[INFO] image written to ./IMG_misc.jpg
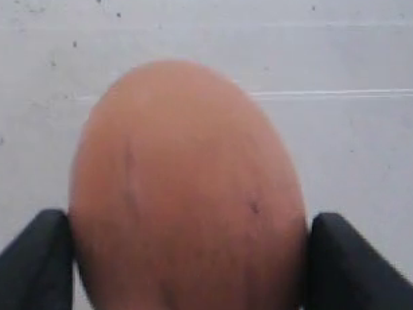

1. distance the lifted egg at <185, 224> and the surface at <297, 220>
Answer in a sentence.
The distance of the lifted egg at <185, 224> from the surface at <297, 220> is about 0.021 m.
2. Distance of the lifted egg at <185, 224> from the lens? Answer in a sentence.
The camera's distance to the lifted egg at <185, 224> comes out to 0.102 m.
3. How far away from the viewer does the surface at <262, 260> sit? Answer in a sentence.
In this image, the depth of the surface at <262, 260> is roughly 0.104 m.
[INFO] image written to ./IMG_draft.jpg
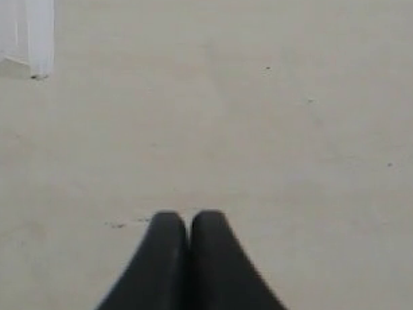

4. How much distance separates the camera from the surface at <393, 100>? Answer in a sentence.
The surface at <393, 100> lies at roughly 0.478 m from the camera.
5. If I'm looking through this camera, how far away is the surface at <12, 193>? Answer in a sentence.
Looking through the camera, the surface at <12, 193> is about 0.359 m away.
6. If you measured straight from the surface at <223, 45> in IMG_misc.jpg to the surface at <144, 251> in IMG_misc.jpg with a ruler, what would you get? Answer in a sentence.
The actual distance between the surface at <223, 45> in IMG_misc.jpg and the surface at <144, 251> in IMG_misc.jpg is close to 0.118 m.
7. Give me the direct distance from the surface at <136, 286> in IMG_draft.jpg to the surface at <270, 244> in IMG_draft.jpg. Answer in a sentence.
The surface at <136, 286> in IMG_draft.jpg and the surface at <270, 244> in IMG_draft.jpg are 0.272 m apart.
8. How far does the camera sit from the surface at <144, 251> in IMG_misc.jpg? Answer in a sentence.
Measured from the camera, the surface at <144, 251> in IMG_misc.jpg is 0.103 m away.
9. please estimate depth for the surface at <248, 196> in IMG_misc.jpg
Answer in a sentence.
In camera coordinates, the surface at <248, 196> in IMG_misc.jpg has a depth of 0.105 m.
